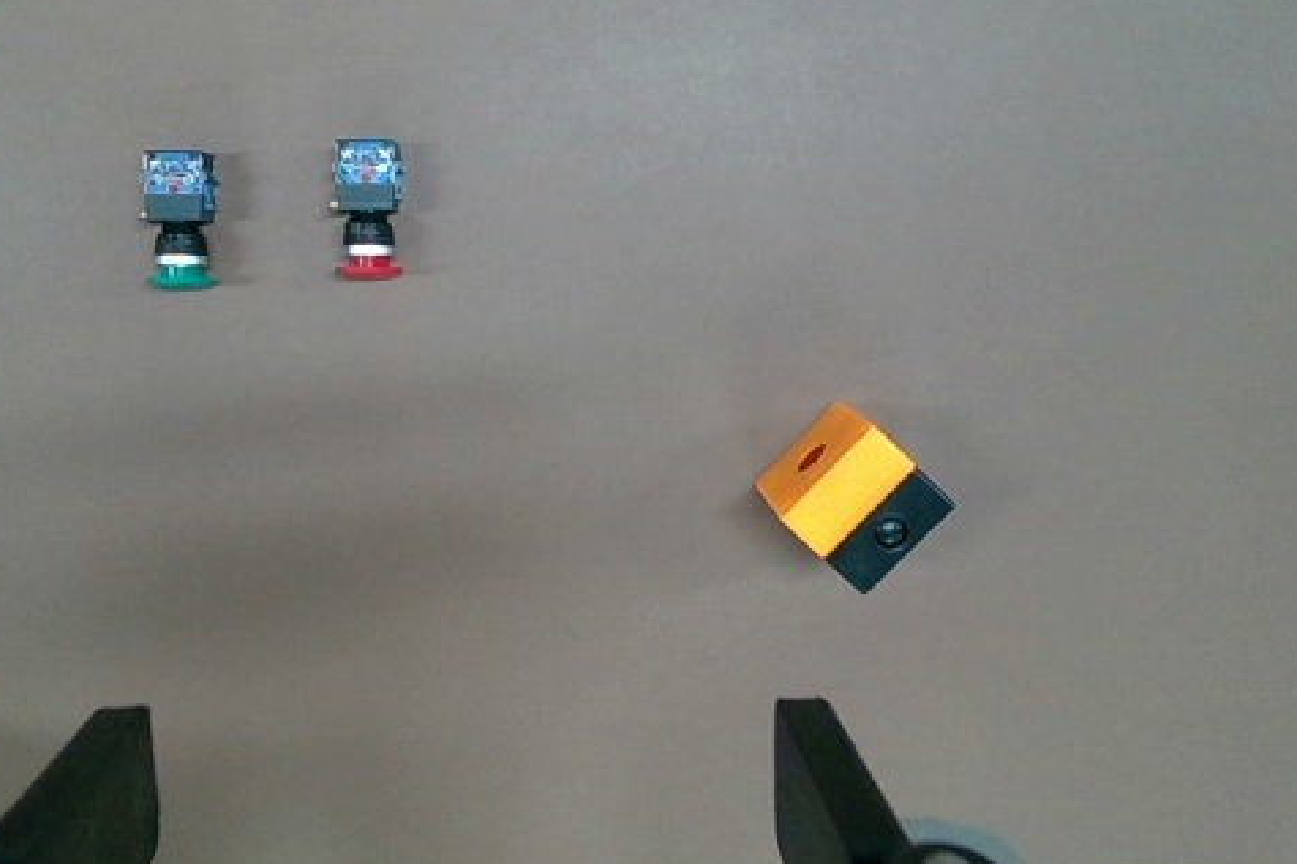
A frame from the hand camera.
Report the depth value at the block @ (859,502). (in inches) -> ~22.4 in
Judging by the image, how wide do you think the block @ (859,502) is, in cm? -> ~8.8 cm
